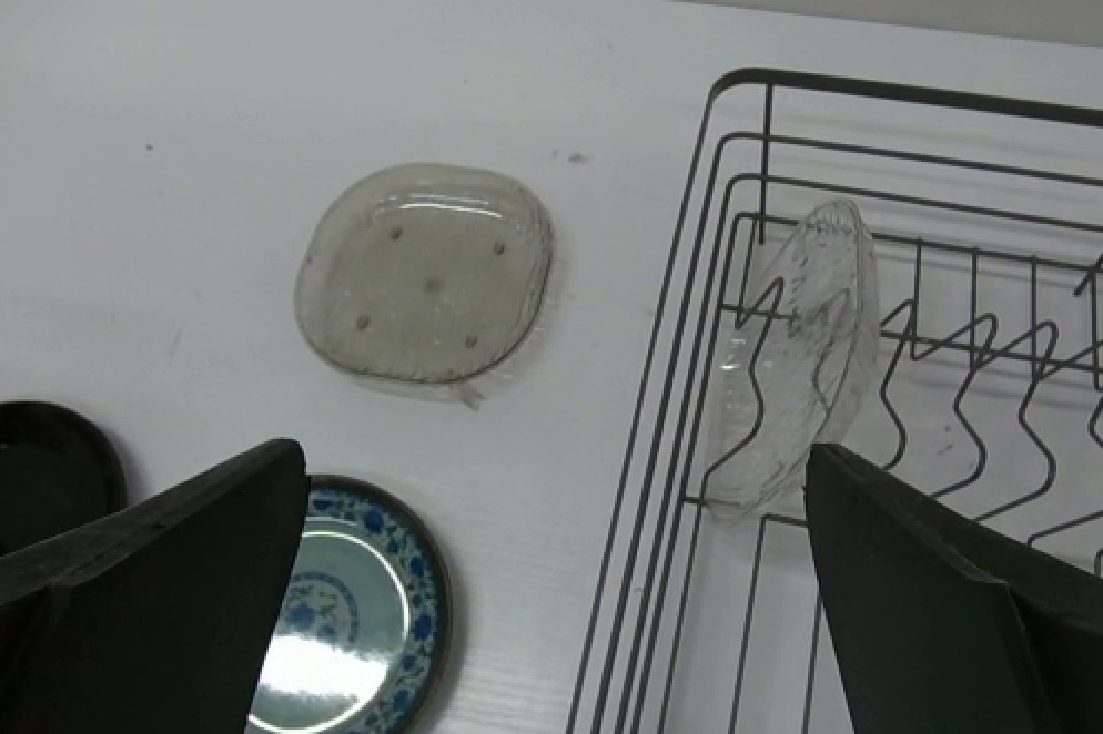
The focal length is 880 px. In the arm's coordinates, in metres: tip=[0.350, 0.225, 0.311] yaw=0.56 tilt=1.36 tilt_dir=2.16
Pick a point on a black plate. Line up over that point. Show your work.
Black plate: pixel (16, 473)
Where the gripper would land: (639, 683)
Offset right in the image ≈ -0.335 m
Offset up in the image ≈ 0.105 m
Image right, in the arm's axes = (cos(yaw), sin(yaw)) = (cos(0.56), sin(0.56)) = (0.847, 0.531)
Image up, in the arm's axes = (-sin(yaw), cos(yaw)) = (-0.531, 0.847)
Move = offset right × image right + offset up × image up = -0.335 × (0.847, 0.531) + 0.105 × (-0.531, 0.847) = (-0.340, -0.089) m
New position = tip + move = (0.350, 0.225) + (-0.340, -0.089) = (0.010, 0.136) m
Length of the move = √((-0.340)² + (-0.089)²) = 0.351 m
Lined up to begin with (within 0.02 m)? 0.351 ≥ 0.02, so no
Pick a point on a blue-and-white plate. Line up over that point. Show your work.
Blue-and-white plate: pixel (356, 655)
Where the gripper would land: (639, 683)
Offset right in the image ≈ -0.136 m
Offset up in the image ≈ 0.012 m
Image right, in the arm's axes = (cos(yaw), sin(yaw)) = (cos(0.56), sin(0.56)) = (0.847, 0.531)
Image up, in the arm's axes = (-sin(yaw), cos(yaw)) = (-0.531, 0.847)
Move = offset right × image right + offset up × image up = -0.136 × (0.847, 0.531) + 0.012 × (-0.531, 0.847) = (-0.122, -0.062) m
New position = tip + move = (0.350, 0.225) + (-0.122, -0.062) = (0.228, 0.163) m
Length of the move = √((-0.122)² + (-0.062)²) = 0.137 m
Lined up to begin with (within 0.02 m)? 0.137 ≥ 0.02, so no
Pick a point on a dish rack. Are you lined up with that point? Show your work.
Dish rack: pixel (1050, 389)
Where the gripper would land: (639, 683)
Offset right in the image ≈ 0.218 m
Offset up in the image ≈ 0.144 m
Image right, in the arm's axes = (cos(yaw), sin(yaw)) = (cos(0.56), sin(0.56)) = (0.847, 0.531)
Image up, in the arm's axes = (-sin(yaw), cos(yaw)) = (-0.531, 0.847)
Move = offset right × image right + offset up × image up = 0.218 × (0.847, 0.531) + 0.144 × (-0.531, 0.847) = (0.108, 0.238) m
New position = tip + move = (0.350, 0.225) + (0.108, 0.238) = (0.458, 0.463) m
Length of the move = √(0.108² + 0.238²) = 0.261 m
Lined up (within 0.02 m)? 0.261 ≥ 0.02, so no
